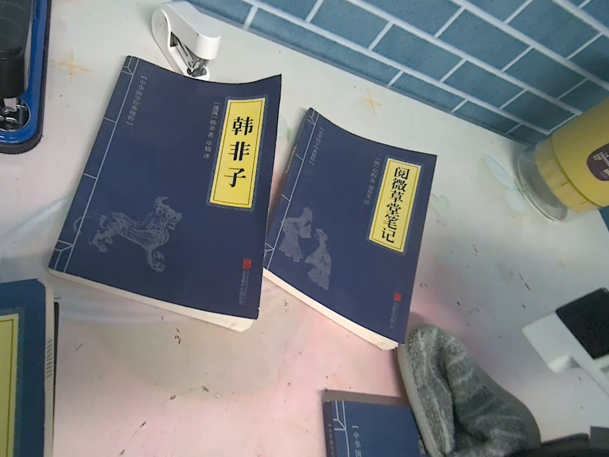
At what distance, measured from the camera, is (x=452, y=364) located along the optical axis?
312 millimetres

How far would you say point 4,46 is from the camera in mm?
167

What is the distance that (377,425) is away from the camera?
263 millimetres

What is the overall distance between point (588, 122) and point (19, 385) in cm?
62.0

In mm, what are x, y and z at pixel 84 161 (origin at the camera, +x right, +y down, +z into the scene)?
(-151, -44, 228)

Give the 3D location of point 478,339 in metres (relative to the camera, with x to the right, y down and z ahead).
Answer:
(0.157, 0.101, 0.386)

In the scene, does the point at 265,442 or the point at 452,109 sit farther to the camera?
the point at 452,109

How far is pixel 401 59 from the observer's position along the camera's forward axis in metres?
0.519

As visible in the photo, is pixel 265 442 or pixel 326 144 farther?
pixel 326 144

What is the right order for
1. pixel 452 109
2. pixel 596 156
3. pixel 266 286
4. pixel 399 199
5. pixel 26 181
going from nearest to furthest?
pixel 26 181 → pixel 266 286 → pixel 399 199 → pixel 596 156 → pixel 452 109

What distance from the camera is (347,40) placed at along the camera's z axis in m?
0.477

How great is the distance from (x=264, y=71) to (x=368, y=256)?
19.9cm

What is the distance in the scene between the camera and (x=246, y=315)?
0.221 metres

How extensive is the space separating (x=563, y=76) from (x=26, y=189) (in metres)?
0.660

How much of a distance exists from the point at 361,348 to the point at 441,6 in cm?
37.1

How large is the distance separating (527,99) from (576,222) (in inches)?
7.01

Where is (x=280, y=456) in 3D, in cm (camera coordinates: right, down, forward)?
(-1.5, 13.4, 22.0)

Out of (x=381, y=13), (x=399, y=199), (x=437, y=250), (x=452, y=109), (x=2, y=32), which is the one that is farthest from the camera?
(x=452, y=109)

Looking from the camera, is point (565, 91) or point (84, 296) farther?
point (565, 91)

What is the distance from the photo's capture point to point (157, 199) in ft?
0.771

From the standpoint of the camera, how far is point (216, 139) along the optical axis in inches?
10.91

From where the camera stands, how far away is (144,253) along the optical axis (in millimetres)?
213

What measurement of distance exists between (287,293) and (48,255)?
0.548ft
